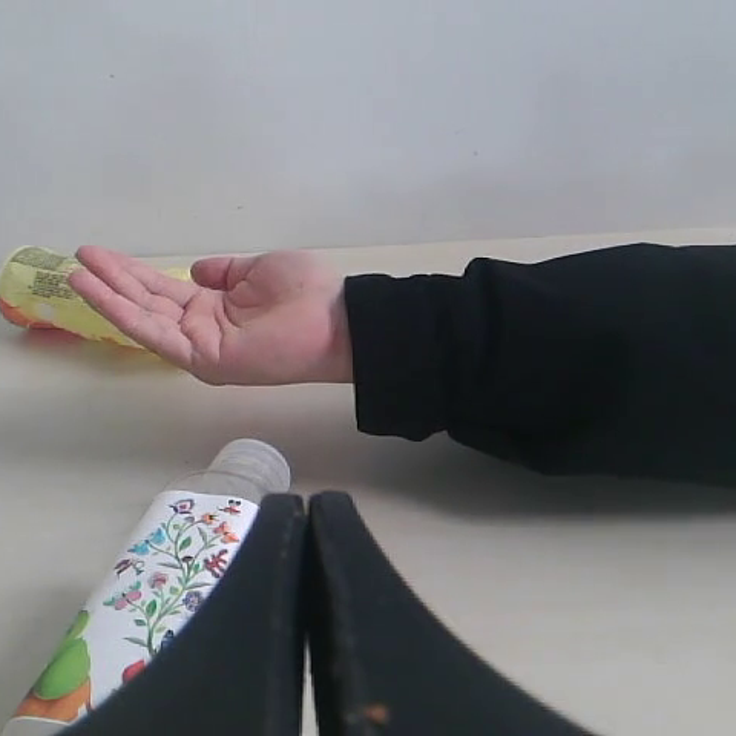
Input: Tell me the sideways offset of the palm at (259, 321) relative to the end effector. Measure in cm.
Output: 1.7 to the left
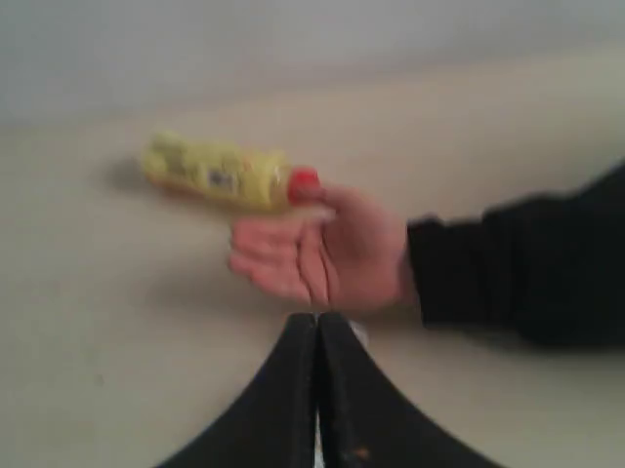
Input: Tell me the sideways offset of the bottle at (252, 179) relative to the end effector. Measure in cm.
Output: 5.5 to the left
